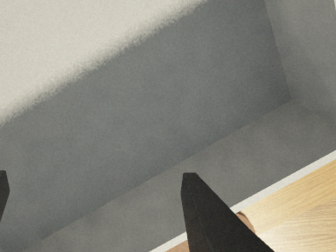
- The bin at (72, 74) further away than pixel (132, 149)?
- no
- Is pixel (103, 227) farther from the camera than pixel (113, 38), or is it the other way around?
- The more distant is pixel (103, 227).
- Between pixel (155, 36) and pixel (26, 234), which is further from where the shot was taken?
- It's pixel (26, 234).
- Give the depth of pixel (43, 17) relative to the camera.
- 0.195 m, roughly.
